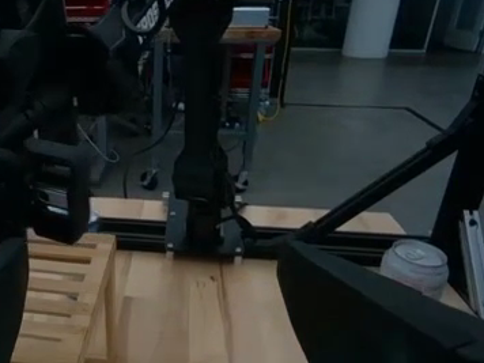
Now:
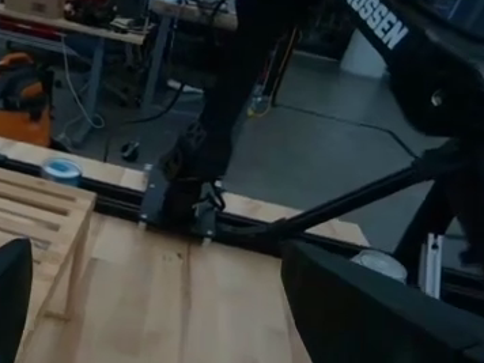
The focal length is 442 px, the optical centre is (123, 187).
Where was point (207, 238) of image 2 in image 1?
[237, 256]
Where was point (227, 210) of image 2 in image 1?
[252, 223]
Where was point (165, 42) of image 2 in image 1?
[162, 67]
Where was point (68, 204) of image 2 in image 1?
[89, 252]
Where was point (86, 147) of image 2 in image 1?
[104, 184]
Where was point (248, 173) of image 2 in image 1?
[272, 180]
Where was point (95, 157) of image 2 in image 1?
[114, 194]
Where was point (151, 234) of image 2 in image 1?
[181, 262]
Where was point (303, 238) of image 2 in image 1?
[335, 238]
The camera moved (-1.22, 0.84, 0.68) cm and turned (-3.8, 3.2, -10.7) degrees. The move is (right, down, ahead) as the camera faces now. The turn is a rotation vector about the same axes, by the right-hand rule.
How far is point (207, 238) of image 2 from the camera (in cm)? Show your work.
In image 1: (237, 256)
Lens distortion: small
Without the rotation = (237, 256) rotated by (3.8, -3.2, 10.7) degrees = (199, 243)
Disparity in x = 199 − 207 = -8 px, too small to triangulate
Estimated depth ≈ 69.8 cm
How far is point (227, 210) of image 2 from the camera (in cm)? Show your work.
In image 1: (252, 223)
Lens distortion: small
Without the rotation = (252, 223) rotated by (3.8, -3.2, 10.7) degrees = (219, 214)
Disparity in x = 219 − 227 = -8 px, too small to triangulate
Estimated depth ≈ 80.1 cm
